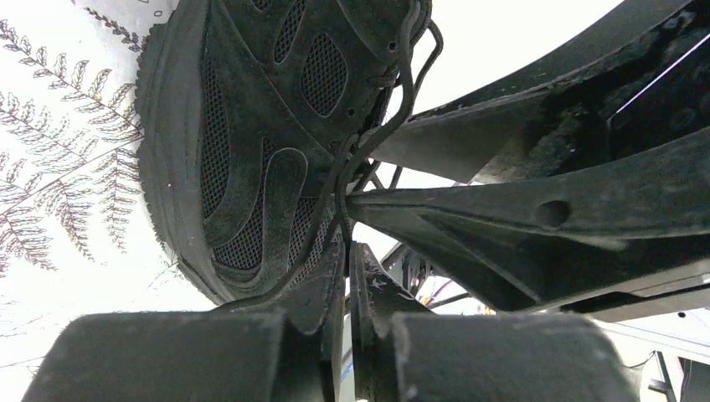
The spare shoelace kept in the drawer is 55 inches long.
(1) please estimate depth for the point at <300, 168>
Use m.
Solution: approx. 0.155 m
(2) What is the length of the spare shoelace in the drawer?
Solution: 55 inches
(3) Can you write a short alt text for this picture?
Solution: Black gripper fingers reach for the laces of a dark shoe lying on a white surface with a fern pattern.
(4) Is the separation between the point at <59, 50> and the camera under 0.067 m? True or false?
Solution: false
(5) How far apart, point to point, are the point at <280, 373> and the point at <18, 106>, in m?
Solution: approx. 0.142 m
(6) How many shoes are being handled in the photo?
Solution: One shoe
(7) From the viewpoint of this shot, is the shoe near <251, 126> under 0.06 m away? True or false?
Solution: false
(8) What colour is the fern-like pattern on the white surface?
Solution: The fern-like pattern is black or dark grey.
